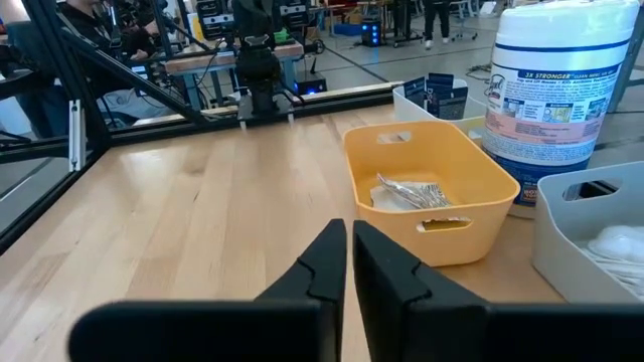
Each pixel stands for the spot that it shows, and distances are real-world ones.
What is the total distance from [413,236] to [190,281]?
225 millimetres

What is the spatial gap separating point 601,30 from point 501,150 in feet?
0.421

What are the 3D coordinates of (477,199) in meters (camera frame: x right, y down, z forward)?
(0.177, 0.024, 0.368)

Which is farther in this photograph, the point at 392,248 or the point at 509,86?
the point at 509,86

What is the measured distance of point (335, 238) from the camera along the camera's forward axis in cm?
8.9

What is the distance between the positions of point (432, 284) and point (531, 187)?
1.118 ft

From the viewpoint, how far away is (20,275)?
1.205 ft

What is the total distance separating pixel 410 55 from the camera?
485.2 cm

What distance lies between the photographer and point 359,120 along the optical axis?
0.699 metres

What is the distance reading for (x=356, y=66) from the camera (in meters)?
4.504

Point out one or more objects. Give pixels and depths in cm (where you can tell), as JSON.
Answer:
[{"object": "flat pale sachets", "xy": [412, 193], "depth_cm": 40.6}, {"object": "grey rectangular bin", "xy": [578, 241]}]

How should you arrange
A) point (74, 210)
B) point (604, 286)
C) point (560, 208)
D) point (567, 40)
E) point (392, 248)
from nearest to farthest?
point (392, 248), point (604, 286), point (567, 40), point (560, 208), point (74, 210)

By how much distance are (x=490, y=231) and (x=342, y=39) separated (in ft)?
19.106

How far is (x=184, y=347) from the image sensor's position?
3.5cm

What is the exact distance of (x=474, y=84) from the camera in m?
3.519

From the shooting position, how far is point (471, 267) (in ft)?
1.015

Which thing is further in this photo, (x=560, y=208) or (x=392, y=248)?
(x=560, y=208)

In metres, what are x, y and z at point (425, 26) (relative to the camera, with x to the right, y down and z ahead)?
(1.669, -2.432, 5.199)
